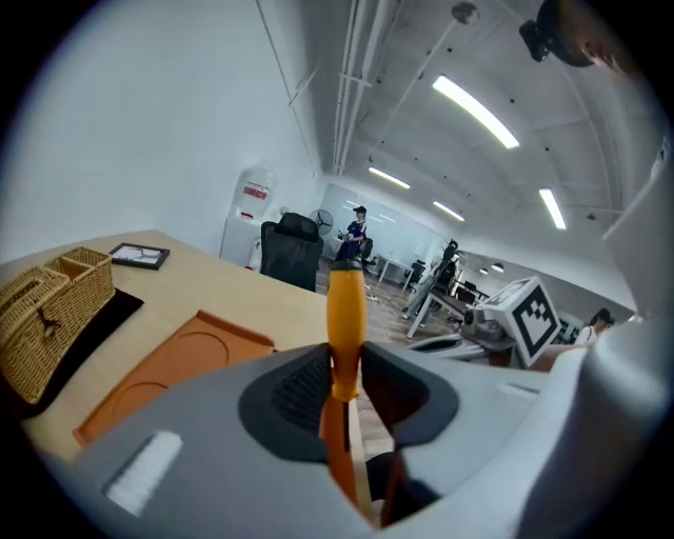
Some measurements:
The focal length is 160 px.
I'd like the distance from the camera to the spot at pixel (271, 336). Roughly is fine.
Roughly 0.3 metres from the viewpoint.
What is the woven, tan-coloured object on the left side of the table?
A wicker basket.
Depth estimate for the spot at pixel (377, 156), please. Roughly is fine.
It's about 3.9 metres away.
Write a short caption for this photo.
A gripper holds an orange-handled tool beside a wooden table in a bright, open workspace.
Please report the distance between the lens and the spot at pixel (276, 206). Roughly is fine.
About 2.1 metres from the camera.
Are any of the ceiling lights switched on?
Yes, several are lit.
depth of the orange-handled screwdriver @ (345, 311)
Roughly is fine.
Close to 0.1 metres.
